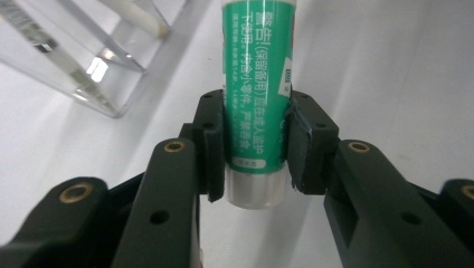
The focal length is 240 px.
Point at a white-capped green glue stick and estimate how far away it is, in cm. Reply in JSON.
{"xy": [257, 19], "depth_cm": 7.5}
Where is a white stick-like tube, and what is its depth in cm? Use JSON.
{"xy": [150, 24], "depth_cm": 17.6}
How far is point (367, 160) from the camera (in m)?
0.07
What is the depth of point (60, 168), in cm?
18.3
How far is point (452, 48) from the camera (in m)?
0.14
